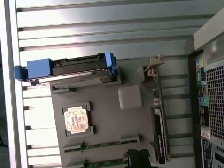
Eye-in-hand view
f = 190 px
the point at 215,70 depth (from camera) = 0.275m
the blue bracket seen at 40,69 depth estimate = 0.221m
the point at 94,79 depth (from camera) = 0.267m
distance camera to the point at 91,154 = 0.357m
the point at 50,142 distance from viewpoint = 0.373m
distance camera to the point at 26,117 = 0.381m
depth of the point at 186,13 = 0.371m
